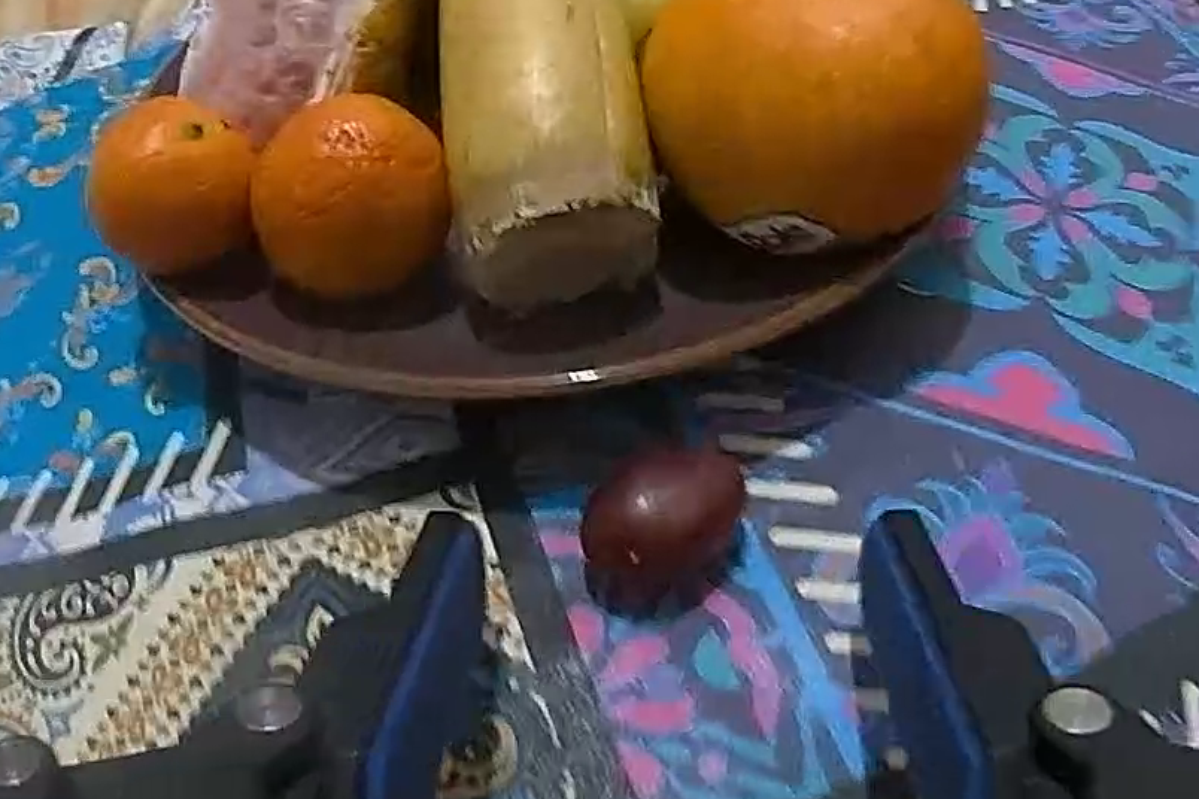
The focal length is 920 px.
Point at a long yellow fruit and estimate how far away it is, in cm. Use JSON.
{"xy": [545, 136], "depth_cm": 13.8}
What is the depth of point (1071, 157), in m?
0.21
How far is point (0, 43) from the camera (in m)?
0.32
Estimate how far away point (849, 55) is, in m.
0.14
